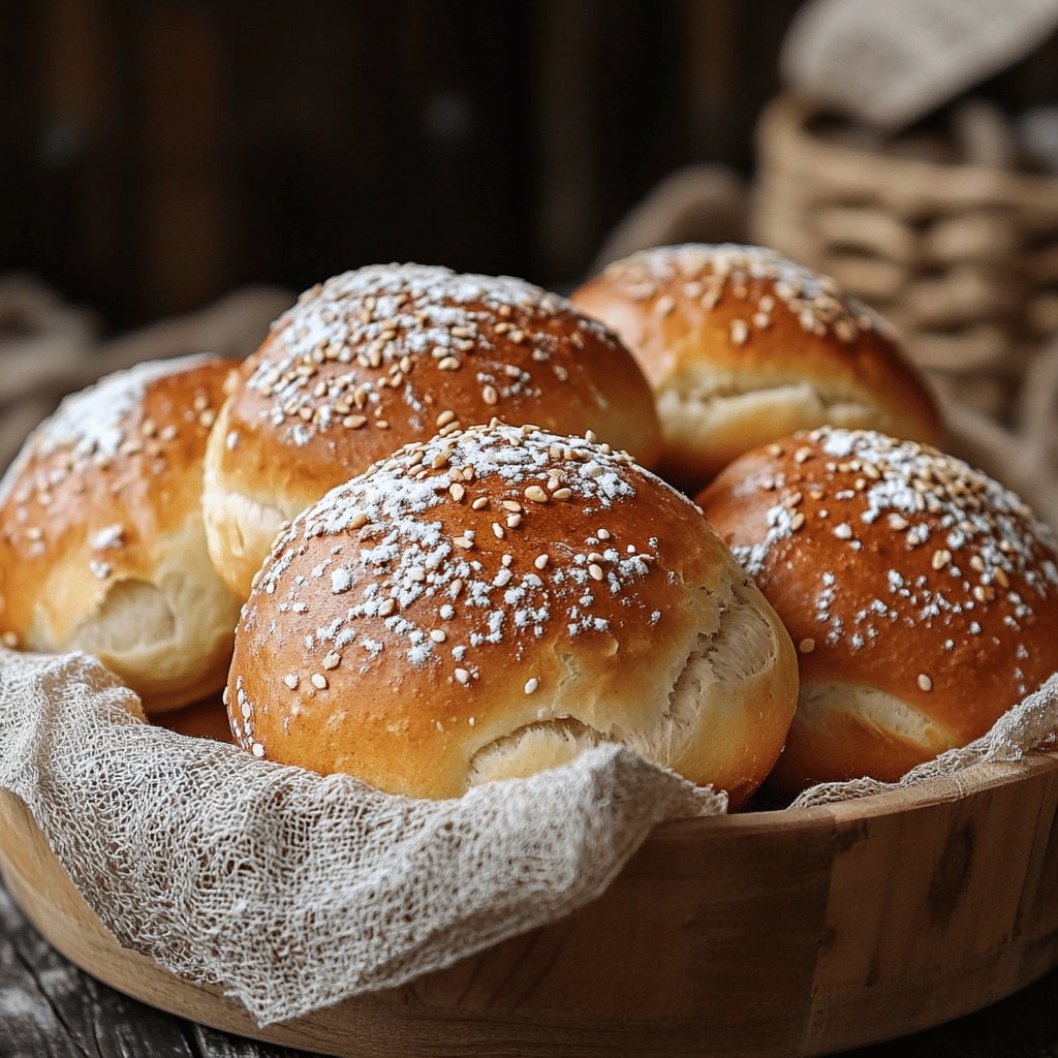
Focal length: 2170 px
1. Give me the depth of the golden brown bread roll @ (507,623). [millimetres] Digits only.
378
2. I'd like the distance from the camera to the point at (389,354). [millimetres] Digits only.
443
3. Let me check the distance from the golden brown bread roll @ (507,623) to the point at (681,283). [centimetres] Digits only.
15.3
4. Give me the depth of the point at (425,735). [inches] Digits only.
14.8
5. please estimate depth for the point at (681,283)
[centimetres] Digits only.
50.7
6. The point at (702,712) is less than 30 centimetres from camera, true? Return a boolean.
false
